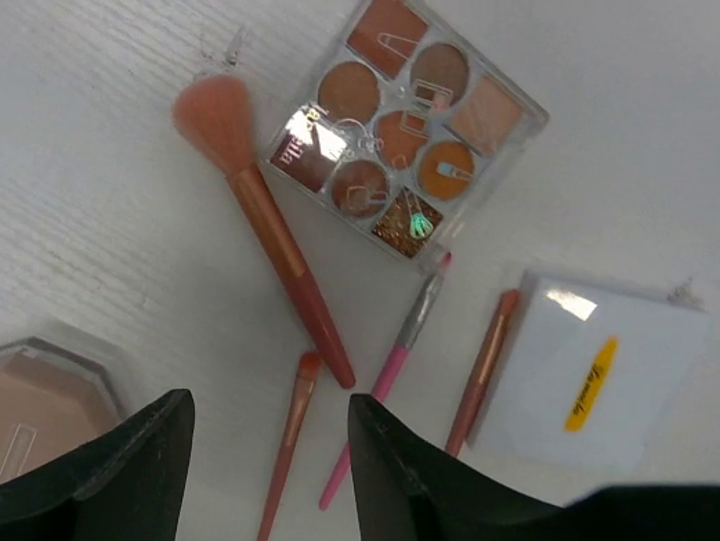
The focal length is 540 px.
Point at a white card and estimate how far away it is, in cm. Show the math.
Position in the image: (607, 367)
Opposite edges: (563, 465), (622, 292)
Size in the image = √((622 − 563)² + (465 − 292)²) = 183 px
True size ≈ 7.4 cm
Depth = focal length × true size ÷ size in the image = 540 × 7.4 ÷ 183 = 21.8 cm
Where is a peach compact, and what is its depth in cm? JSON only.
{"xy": [13, 415], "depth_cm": 17.2}
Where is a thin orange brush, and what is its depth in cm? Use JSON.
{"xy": [289, 457], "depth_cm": 21.8}
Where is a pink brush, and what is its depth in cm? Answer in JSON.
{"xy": [390, 371], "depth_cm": 20.8}
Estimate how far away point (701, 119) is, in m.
0.183
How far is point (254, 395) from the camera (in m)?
0.208
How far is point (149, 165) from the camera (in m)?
0.173
